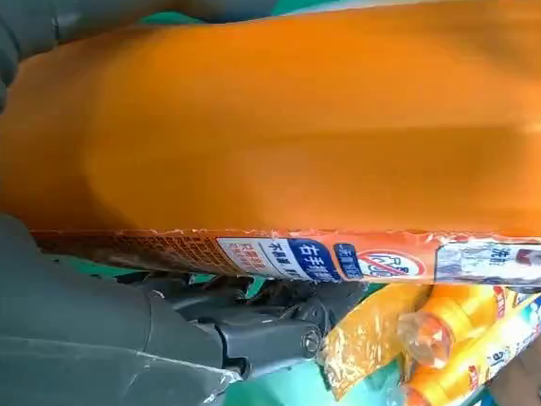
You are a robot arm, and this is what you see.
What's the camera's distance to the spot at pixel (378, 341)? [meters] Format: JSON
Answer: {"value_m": 0.446}
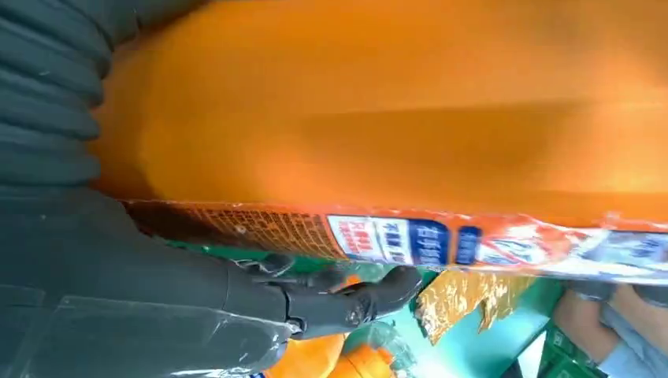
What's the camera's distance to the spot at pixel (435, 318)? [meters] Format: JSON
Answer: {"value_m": 0.422}
